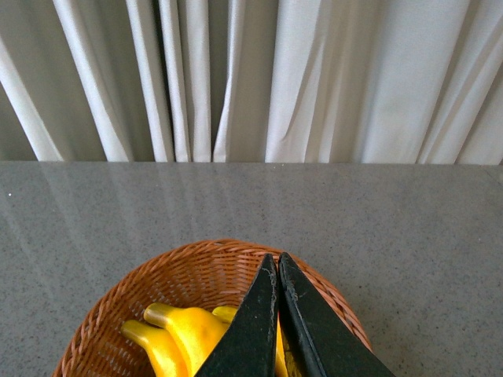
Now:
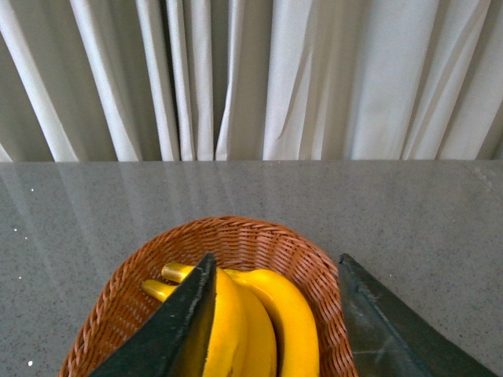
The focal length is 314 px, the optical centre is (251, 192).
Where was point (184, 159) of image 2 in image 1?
[178, 160]
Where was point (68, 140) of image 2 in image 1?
[51, 138]
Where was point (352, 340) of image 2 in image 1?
on the gripper
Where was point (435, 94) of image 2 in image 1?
[461, 93]
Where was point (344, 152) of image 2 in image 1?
[355, 155]
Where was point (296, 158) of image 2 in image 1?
[302, 160]
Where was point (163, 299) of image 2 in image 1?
[146, 347]
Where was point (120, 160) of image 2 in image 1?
[109, 160]
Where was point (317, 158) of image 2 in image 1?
[325, 160]
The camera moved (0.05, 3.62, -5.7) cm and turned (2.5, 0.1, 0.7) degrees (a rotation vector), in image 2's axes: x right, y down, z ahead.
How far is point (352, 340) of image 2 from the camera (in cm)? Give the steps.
In image 1: it moves with the camera, so can't triangulate
Depth by eye ~ 8.7 cm
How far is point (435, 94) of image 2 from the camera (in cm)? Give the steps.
In image 1: (461, 93)
Lens distortion: small
Corrected for the turn = (461, 93) rotated by (-2.5, -0.1, -0.7) degrees = (456, 105)
Shift in x = 456 - 435 = 21 px
Pixels from centre = 456 - 251 = 205 px
Depth = (focal length * move right - pixels from centre * move ahead) / shift = (314 * 0.05 - 205 * (-5.7)) / 21 = (15.7 - (-1168.5)) / 21 = 1184.2 / 21 = 56.4 cm
